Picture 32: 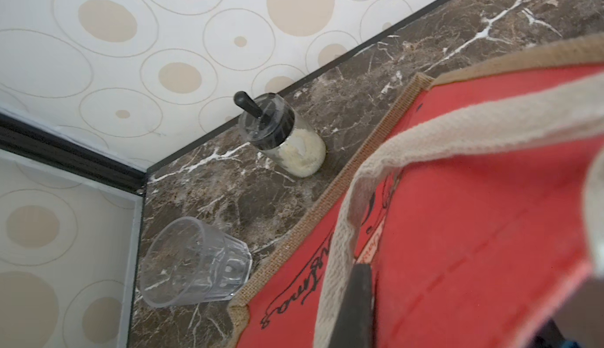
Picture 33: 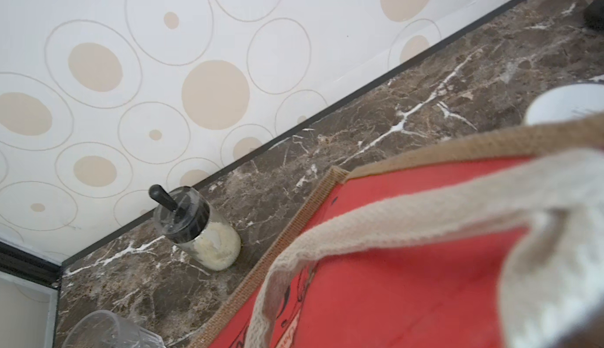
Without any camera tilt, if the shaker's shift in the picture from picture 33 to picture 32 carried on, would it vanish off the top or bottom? top
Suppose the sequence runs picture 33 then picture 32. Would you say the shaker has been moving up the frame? yes
